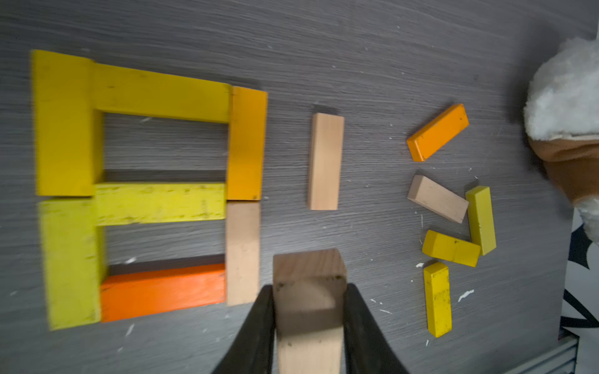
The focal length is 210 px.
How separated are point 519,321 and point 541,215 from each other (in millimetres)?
182

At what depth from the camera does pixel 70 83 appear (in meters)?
0.142

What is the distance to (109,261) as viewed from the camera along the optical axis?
0.170 metres

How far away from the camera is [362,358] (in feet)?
0.200

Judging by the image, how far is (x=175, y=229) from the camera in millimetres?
184

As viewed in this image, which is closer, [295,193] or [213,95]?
[213,95]

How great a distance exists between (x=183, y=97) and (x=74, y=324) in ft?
0.585

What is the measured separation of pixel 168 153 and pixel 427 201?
283 mm

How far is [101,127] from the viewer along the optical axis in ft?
0.514

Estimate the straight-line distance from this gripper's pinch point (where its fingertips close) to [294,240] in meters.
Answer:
0.127

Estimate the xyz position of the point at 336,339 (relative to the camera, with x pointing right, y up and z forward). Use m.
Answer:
(0.014, -0.064, 0.089)

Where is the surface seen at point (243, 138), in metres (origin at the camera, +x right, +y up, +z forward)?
(-0.053, 0.034, 0.181)

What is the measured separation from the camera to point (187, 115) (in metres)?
0.167

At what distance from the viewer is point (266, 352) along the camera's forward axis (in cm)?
7.7

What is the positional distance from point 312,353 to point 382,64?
0.850ft

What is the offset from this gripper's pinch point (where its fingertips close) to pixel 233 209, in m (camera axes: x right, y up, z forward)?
(-0.063, 0.026, 0.089)

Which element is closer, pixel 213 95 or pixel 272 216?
pixel 213 95

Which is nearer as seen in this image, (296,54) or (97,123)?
(97,123)

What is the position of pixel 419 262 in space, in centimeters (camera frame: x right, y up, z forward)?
(15.6, -10.4, 28.3)

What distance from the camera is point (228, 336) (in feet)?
0.681

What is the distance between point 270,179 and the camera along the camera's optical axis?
0.207m

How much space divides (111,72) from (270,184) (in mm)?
142

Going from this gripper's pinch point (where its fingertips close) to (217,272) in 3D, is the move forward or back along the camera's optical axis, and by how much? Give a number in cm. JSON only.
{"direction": "forward", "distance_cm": 8.9}

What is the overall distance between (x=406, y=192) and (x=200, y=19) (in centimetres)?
27.5

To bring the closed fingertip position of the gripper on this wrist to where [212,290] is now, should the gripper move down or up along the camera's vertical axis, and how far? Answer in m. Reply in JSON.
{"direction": "down", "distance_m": 0.041}
